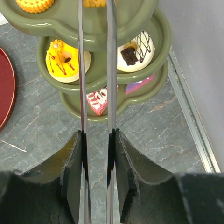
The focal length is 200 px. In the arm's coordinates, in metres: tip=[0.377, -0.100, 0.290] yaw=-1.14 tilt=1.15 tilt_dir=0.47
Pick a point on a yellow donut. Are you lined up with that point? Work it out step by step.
Yellow donut: at (64, 58)
Spot straight below the gripper: (112, 154)
Offset right in the picture ≈ -0.065 m
Offset up in the picture ≈ 0.134 m
Picture right, in the arm's axes = (cos(yaw), sin(yaw)) = (cos(-1.14), sin(-1.14)) = (0.418, -0.909)
Picture up, in the arm's axes = (-sin(yaw), cos(yaw)) = (0.909, 0.418)
Move = offset right * picture right + offset up * picture up = -0.065 * (0.418, -0.909) + 0.134 * (0.909, 0.418) = (0.095, 0.115) m
Goal = tip + move = (0.377, -0.100) + (0.095, 0.115) = (0.472, 0.015) m
Distance to move = sqrt(0.095^2 + 0.115^2) = 0.149 m
Lined up (within 0.02 m)? 0.149 >= 0.02, so no
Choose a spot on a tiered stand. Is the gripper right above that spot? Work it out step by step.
Tiered stand: at (59, 25)
Spot straight below the gripper: (112, 154)
Offset right in the picture ≈ -0.043 m
Offset up in the picture ≈ 0.114 m
Picture right, in the arm's axes = (cos(yaw), sin(yaw)) = (cos(-1.14), sin(-1.14)) = (0.418, -0.909)
Picture up, in the arm's axes = (-sin(yaw), cos(yaw)) = (0.909, 0.418)
Move = offset right * picture right + offset up * picture up = -0.043 * (0.418, -0.909) + 0.114 * (0.909, 0.418) = (0.086, 0.087) m
Goal = tip + move = (0.377, -0.100) + (0.086, 0.087) = (0.463, -0.013) m
Distance to move = sqrt(0.086^2 + 0.087^2) = 0.122 m
Lined up (within 0.02 m)? 0.122 >= 0.02, so no
